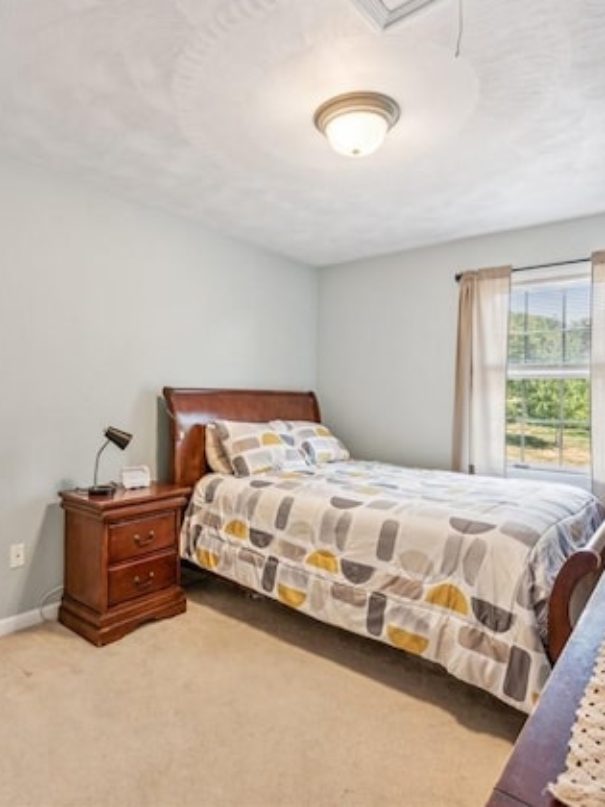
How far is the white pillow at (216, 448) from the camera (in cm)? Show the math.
Edge pixels: (207, 423), (226, 474)
Physical span ≈ 34.6 cm
Span in pixels = √((226 - 207)² + (474 - 423)²) = 54 px
Focal length ≈ 500 px
Distance from the camera = focal length · physical span / span in pixels = 500 · 34.6 / 54 = 320.4 cm
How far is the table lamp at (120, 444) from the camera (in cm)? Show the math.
Edge pixels: (120, 428), (95, 495)
Physical span ≈ 37.6 cm
Span in pixels = √((120 - 95)² + (495 - 428)²) = 72 px
Distance from the camera = focal length · physical span / span in pixels = 500 · 37.6 / 72 = 261.1 cm
